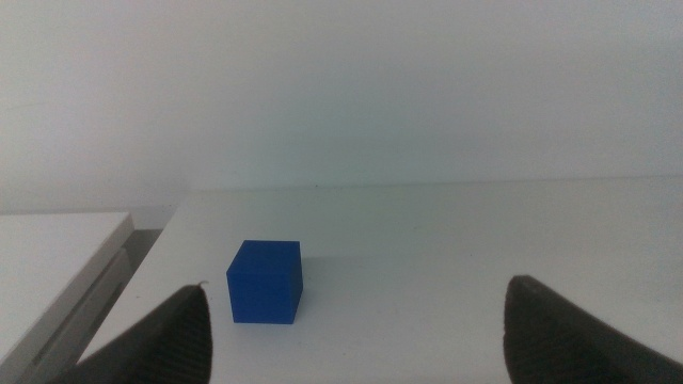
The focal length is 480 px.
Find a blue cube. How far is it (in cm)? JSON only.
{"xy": [265, 280], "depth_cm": 38.4}
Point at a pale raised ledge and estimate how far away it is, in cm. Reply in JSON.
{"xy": [64, 268], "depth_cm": 49.1}
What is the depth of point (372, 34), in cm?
55.9
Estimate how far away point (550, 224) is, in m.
0.534
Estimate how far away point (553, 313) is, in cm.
9.5
